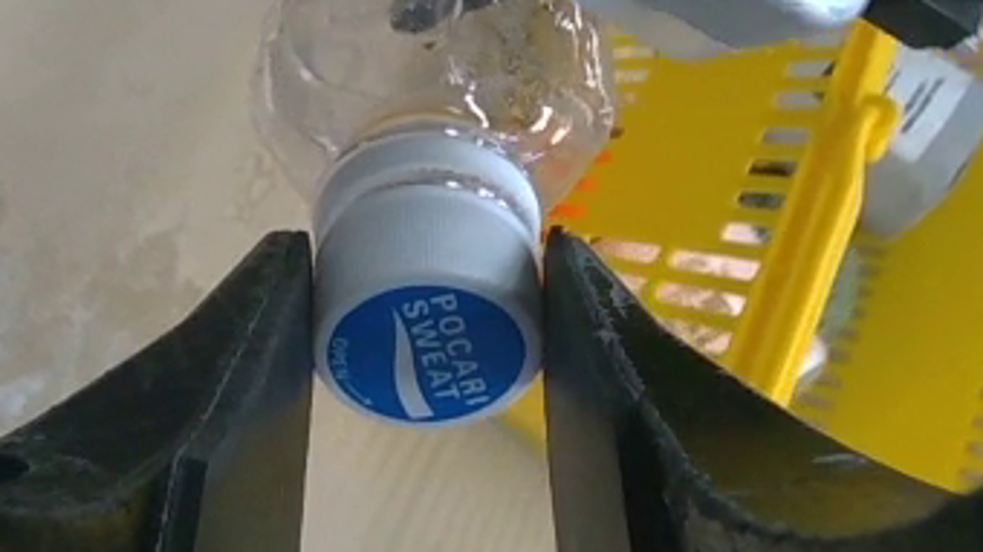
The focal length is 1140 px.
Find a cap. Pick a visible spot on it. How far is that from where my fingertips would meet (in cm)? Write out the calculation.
Where the fingertips would meet: pixel (428, 258), depth ≈ 14.9 cm
Cap: pixel (426, 218), depth ≈ 14.3 cm
Ahead = object depth − fingertip depth = 14.3 − 14.9 = -0.6 cm
Right of the fingertips ≈ 0.0 cm
Down from the fingertips ≈ -0.6 cm
Distance = √(ahead² + right² + down²) = √((-0.6)² + 0.0² + (-0.6)²) = 0.8 cm
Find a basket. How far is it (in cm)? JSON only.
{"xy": [721, 197], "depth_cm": 46.3}
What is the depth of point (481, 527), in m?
0.635
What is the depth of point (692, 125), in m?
0.502
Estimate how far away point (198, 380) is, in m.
0.094
